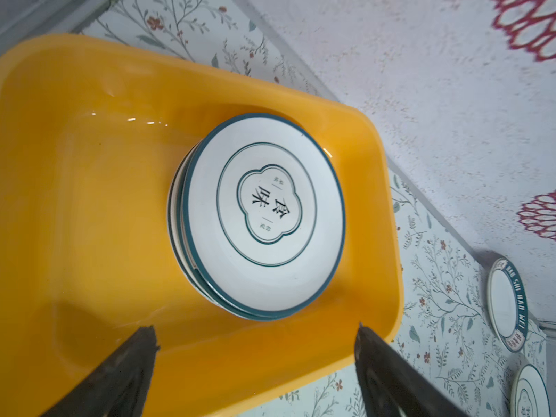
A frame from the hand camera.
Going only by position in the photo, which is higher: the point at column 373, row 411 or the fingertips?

The fingertips

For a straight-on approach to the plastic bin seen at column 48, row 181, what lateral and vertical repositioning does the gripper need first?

Left by 6.2in, then up by 0.9in

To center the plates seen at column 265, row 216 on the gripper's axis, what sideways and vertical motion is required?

Right by 0.5in, then down by 0.9in

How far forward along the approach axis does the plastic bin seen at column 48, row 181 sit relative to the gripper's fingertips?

4.4in

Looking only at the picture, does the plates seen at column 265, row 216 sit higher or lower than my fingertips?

Higher

